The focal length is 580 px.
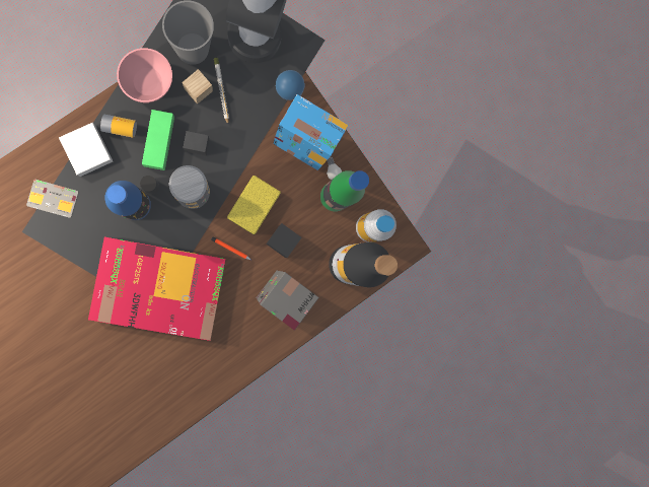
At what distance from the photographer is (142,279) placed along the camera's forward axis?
1.065 metres

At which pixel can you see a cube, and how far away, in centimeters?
[284, 240], 109.0 centimeters

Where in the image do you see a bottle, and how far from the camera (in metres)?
(127, 200), 0.944 metres

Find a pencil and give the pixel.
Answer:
(221, 89)

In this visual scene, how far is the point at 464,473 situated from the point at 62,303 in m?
1.609

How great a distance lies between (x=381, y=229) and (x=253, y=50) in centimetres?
42.8

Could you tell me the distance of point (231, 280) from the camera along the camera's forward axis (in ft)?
3.671

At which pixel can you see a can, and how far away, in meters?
(190, 187), 0.992 meters

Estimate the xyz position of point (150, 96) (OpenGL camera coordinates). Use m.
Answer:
(-0.338, 0.285, -1.097)

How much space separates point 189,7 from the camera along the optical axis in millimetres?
1029

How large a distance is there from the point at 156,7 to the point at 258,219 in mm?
1269

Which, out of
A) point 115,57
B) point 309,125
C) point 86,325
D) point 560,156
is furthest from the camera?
point 560,156

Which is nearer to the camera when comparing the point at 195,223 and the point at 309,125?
the point at 309,125

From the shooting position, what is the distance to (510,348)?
2149 mm

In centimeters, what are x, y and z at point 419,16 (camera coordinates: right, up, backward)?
(34.5, 83.0, -213.7)

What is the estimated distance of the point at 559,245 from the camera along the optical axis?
2.191 m

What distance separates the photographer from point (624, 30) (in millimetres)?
2260

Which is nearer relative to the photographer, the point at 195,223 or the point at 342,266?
the point at 342,266

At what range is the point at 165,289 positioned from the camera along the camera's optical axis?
1.071m

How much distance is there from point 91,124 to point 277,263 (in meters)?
0.443

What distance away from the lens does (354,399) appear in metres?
2.053
